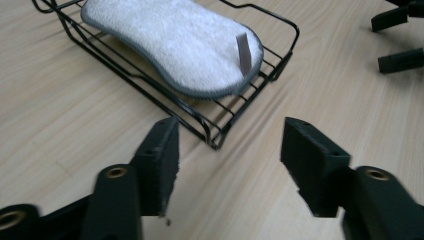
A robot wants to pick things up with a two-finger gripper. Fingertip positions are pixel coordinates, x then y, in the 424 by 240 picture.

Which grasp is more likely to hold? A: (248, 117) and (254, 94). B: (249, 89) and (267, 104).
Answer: B

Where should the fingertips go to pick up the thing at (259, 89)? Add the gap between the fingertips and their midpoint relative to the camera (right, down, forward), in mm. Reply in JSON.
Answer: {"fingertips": [[240, 96], [264, 114]], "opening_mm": 28, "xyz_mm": [37, -14, 200]}

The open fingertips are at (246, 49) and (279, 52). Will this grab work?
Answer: No

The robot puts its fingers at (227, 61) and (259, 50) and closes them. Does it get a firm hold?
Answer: Yes

